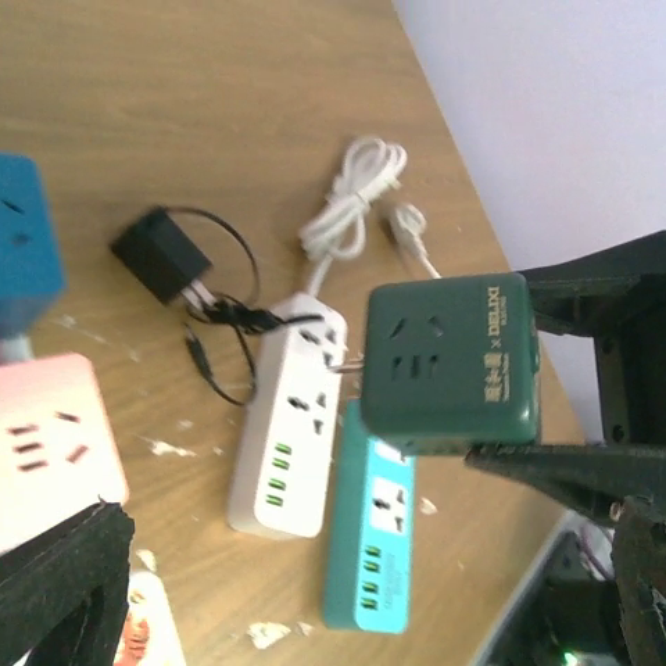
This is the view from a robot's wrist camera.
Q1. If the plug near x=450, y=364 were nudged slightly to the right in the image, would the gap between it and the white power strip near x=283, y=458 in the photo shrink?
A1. no

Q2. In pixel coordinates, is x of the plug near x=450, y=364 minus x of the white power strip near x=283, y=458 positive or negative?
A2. positive

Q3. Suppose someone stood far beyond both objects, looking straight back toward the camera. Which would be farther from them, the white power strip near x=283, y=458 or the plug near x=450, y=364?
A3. the plug

